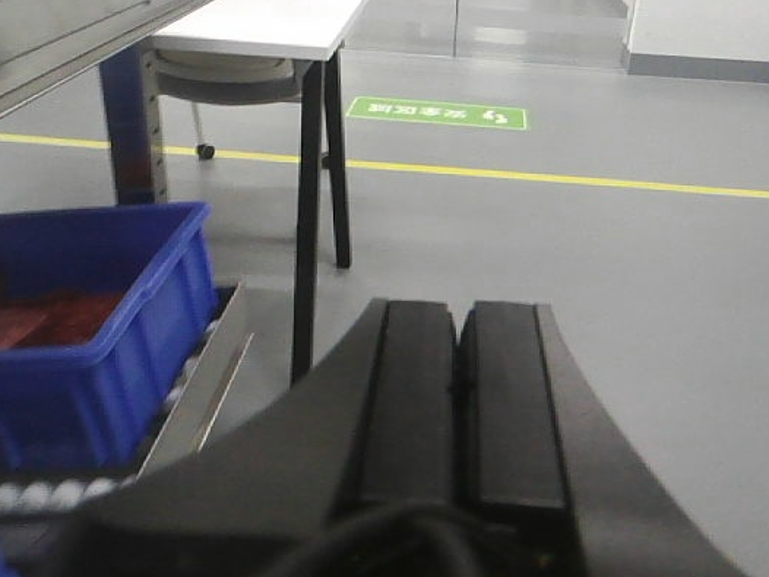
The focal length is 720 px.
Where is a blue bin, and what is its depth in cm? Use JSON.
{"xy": [72, 403], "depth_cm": 83.1}
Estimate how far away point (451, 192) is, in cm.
245.5
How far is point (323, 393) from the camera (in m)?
0.091
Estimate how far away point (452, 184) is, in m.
2.510
